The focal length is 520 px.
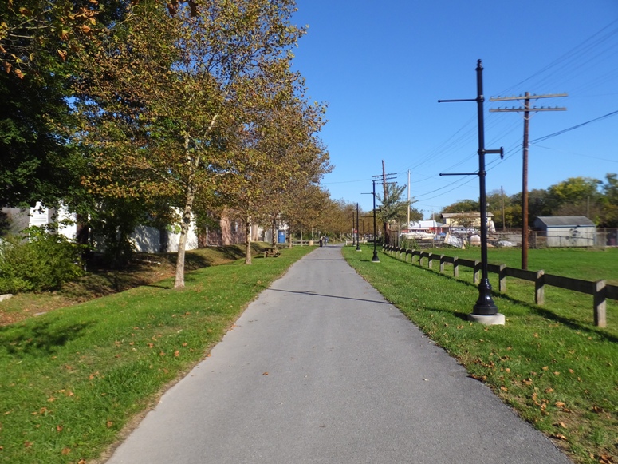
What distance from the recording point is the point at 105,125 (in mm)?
14680

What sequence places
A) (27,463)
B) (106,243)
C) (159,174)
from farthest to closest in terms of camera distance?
(106,243) → (159,174) → (27,463)

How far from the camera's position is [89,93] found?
16031 mm

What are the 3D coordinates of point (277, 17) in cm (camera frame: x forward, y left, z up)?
(1480, 91, 609)

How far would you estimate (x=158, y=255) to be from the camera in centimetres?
3148

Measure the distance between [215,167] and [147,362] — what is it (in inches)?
384

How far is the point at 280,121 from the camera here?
16.1 metres

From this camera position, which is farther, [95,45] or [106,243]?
[106,243]

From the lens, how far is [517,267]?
2698 centimetres

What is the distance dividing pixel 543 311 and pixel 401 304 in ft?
9.97

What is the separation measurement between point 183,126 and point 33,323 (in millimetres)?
6408

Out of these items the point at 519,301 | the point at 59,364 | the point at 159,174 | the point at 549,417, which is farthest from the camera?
the point at 159,174

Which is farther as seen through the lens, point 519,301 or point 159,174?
point 159,174

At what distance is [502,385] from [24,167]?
44.2 ft

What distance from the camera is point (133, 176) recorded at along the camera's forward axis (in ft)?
50.5

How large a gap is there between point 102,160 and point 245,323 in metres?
7.28

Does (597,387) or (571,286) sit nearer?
(597,387)

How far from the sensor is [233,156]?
49.3 ft

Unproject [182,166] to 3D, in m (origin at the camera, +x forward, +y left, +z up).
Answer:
(14.76, 3.60, 1.86)

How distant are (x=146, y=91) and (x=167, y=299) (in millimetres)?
5859

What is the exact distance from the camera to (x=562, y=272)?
2214 centimetres

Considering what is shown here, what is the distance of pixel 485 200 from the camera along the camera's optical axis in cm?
1051

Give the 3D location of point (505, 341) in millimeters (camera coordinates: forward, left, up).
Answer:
(8008, -3035, -1683)
